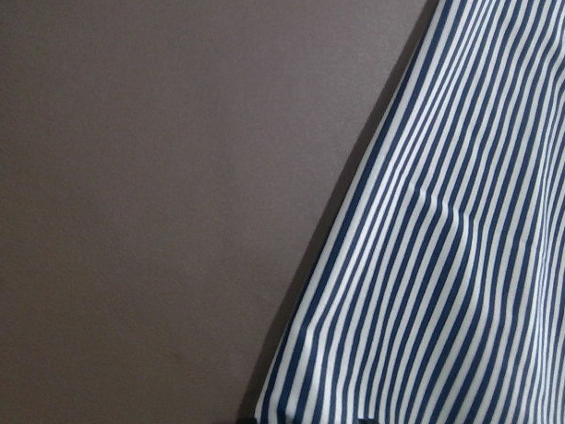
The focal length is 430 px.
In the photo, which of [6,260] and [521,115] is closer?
[6,260]

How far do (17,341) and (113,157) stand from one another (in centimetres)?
6.6

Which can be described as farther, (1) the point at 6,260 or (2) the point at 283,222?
(2) the point at 283,222

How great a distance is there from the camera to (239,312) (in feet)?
0.521

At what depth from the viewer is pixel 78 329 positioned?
13.9 centimetres

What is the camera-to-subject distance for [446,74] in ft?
0.655

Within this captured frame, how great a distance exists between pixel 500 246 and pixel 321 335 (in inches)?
3.77

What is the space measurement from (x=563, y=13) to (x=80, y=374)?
28.2 cm

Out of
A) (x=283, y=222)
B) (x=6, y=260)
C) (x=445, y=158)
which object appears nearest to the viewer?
(x=6, y=260)

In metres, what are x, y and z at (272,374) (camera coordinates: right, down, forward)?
(-0.004, 0.060, 0.159)

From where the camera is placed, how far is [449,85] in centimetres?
20.0

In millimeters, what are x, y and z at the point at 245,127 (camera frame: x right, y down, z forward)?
(-14, -33, 165)

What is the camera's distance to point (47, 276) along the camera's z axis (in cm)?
13.7

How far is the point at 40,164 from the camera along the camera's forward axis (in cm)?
13.8

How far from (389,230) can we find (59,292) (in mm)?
125

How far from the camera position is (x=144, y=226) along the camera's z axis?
149 mm

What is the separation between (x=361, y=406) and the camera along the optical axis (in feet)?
0.538

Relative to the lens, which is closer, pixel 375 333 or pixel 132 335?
pixel 132 335

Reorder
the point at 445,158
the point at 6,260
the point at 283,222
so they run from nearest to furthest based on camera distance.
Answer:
the point at 6,260
the point at 283,222
the point at 445,158

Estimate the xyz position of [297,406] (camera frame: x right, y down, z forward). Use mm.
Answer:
(5, 70, 155)

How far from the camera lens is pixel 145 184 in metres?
0.150

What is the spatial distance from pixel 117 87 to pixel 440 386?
0.171 m

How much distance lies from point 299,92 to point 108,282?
102 millimetres
